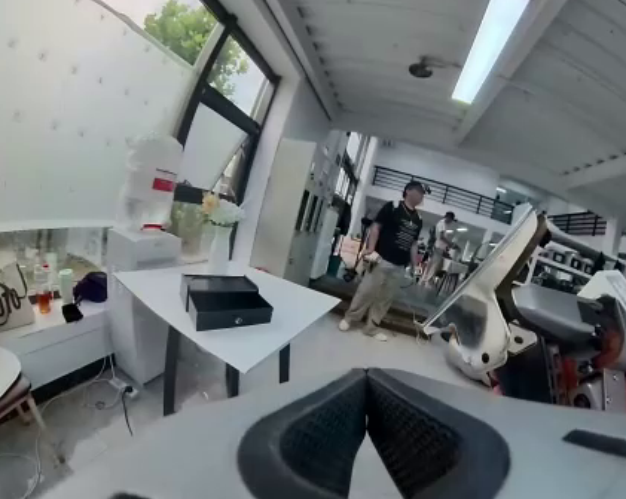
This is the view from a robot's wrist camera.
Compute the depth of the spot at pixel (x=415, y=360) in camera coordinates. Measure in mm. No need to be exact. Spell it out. one thousand nine hundred seventy-two millimetres
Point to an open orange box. no open orange box in this image
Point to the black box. (x=226, y=302)
